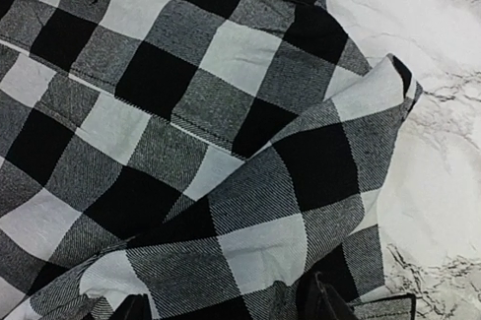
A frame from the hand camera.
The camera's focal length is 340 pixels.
Operator: Work out where to send the fingers, relative to themselves, to reach the checked cloth at (150, 119).
Robot: 4.0 centimeters to the left / 1.1 centimeters up / 12.1 centimeters forward
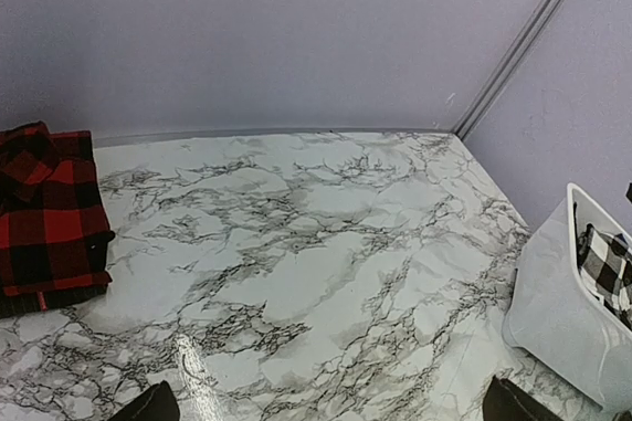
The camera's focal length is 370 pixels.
Operator: Work out where to send the fingers, relative to themselves, to reach the collar.
Robot: 32.5 centimeters to the left / 2.2 centimeters up / 24.1 centimeters forward
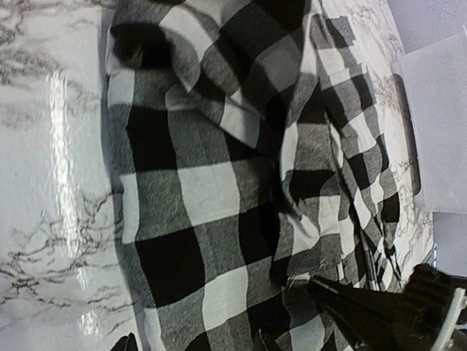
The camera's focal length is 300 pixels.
Operator: Work out where to send the fingers, relative to themselves, to reach the cloth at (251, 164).
Robot: 4.1 centimeters to the right / 1.9 centimeters up / 13.9 centimeters forward
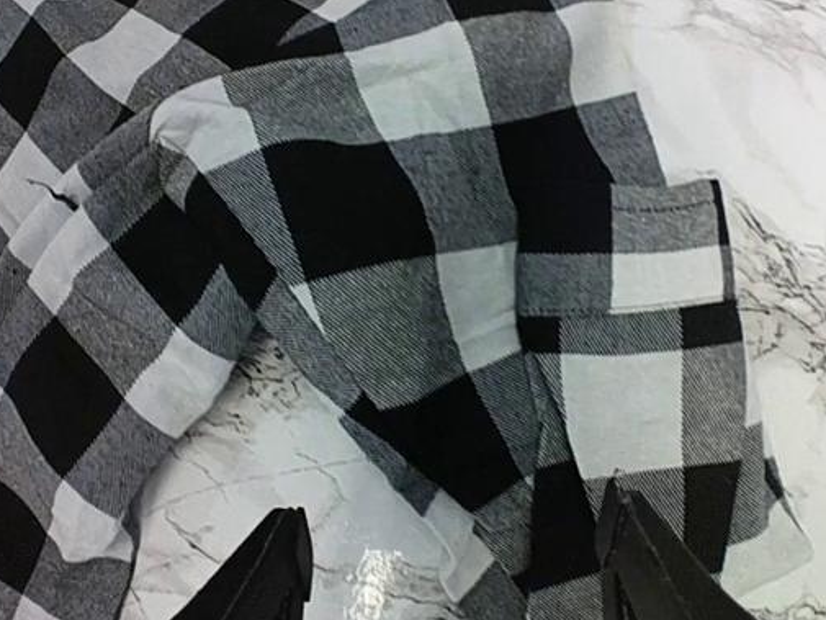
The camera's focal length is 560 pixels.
Operator: Work out where to send the fingers, relative to themselves, to reach the checked cloth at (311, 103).
Robot: 3.8 centimeters to the left / 5.5 centimeters up / 10.9 centimeters forward
